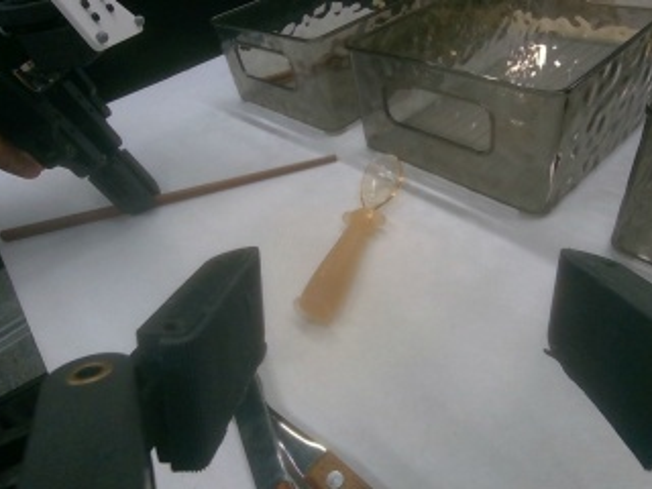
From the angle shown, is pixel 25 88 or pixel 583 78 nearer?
pixel 583 78

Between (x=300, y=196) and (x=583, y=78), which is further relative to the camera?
(x=300, y=196)

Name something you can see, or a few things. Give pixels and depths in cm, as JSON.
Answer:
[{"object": "orange handle", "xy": [343, 267], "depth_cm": 23.8}, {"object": "stick", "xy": [231, 182], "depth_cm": 34.1}]

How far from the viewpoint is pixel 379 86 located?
0.28 meters

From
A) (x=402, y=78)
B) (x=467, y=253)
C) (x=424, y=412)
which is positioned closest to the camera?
(x=424, y=412)

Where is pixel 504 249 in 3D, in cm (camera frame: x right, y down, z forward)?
(9.7, 0.3, 23.3)

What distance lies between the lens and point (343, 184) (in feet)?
1.02

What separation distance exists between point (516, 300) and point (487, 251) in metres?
0.04

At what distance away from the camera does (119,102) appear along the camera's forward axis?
50.6 centimetres

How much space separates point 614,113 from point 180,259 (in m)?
0.28

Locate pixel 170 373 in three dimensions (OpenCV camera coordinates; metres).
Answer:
(-0.023, 0.019, 0.068)

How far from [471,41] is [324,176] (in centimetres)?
19.1

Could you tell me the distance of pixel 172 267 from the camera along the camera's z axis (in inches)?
11.11

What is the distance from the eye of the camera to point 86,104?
0.30 m

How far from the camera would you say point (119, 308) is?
265 mm

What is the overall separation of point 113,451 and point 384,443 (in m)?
0.14

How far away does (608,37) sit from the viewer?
386 mm

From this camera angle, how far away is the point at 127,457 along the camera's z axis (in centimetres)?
5.1
